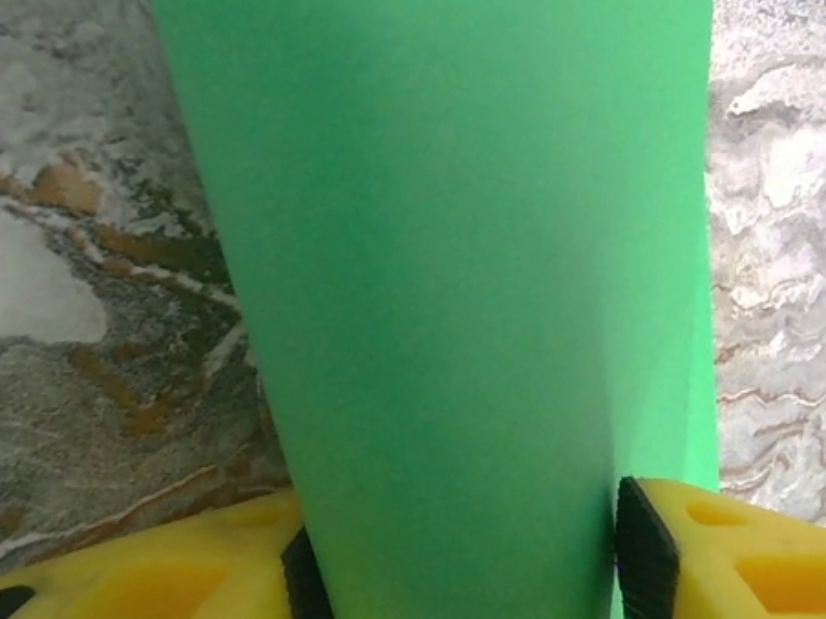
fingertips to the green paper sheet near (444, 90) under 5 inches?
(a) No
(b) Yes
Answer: b
